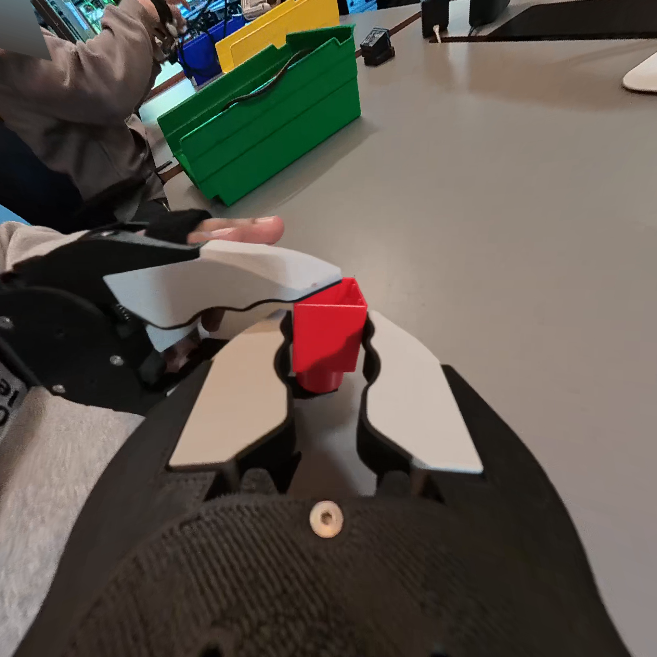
- Tell me the distance from the camera to the point at (23,212).
- approx. 76.7 cm
- Check whether the point at (304,93) lies at a greater depth than the point at (94,221).
- no
- how far away is the point at (427,303) from the camera in this shot
- approx. 22.0 cm
